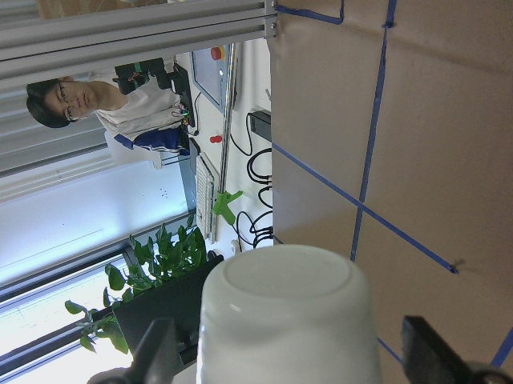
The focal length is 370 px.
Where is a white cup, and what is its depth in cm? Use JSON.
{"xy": [287, 318], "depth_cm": 10.9}
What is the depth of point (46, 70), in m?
0.429
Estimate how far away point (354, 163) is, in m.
0.538
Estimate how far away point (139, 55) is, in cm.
47.7
